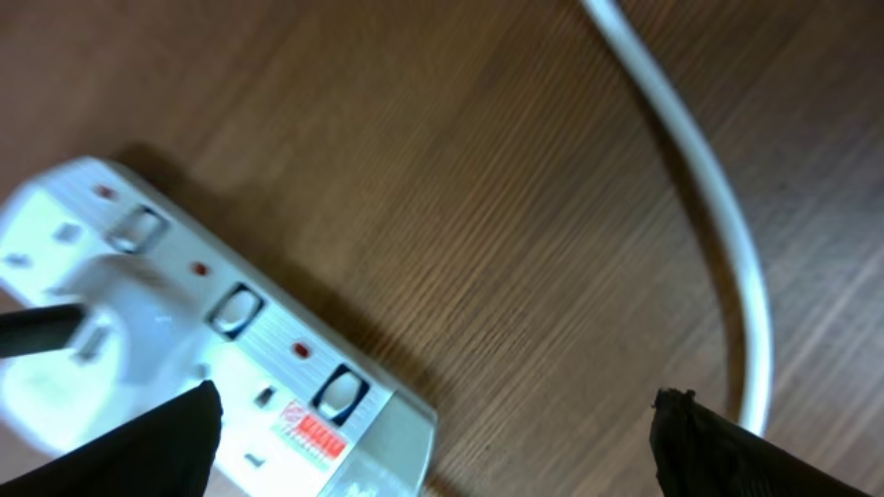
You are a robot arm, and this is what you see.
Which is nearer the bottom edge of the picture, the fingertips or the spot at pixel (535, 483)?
The spot at pixel (535, 483) is closer to the bottom edge than the fingertips.

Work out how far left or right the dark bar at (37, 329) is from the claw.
12.2 centimetres to the left to line up with the dark bar at (37, 329).

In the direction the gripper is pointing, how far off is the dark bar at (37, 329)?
4.0 centimetres more.

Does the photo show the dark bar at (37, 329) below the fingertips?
No.

